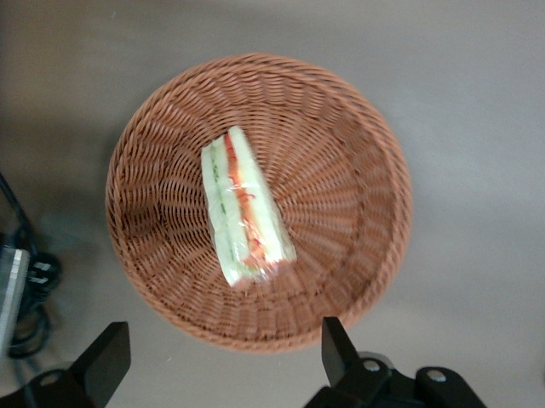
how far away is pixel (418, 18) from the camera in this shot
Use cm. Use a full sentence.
The camera sees pixel (418, 18) at a depth of 32.4cm.

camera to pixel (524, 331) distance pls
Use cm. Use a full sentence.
Relative to the camera, pixel (524, 331) sits at a depth of 39.1cm.

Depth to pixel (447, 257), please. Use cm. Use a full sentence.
Pixel (447, 257) appears at a camera distance of 37.5cm.

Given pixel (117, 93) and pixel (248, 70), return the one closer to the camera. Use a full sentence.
Weighing pixel (117, 93) against pixel (248, 70) for camera distance, the nearer is pixel (248, 70).

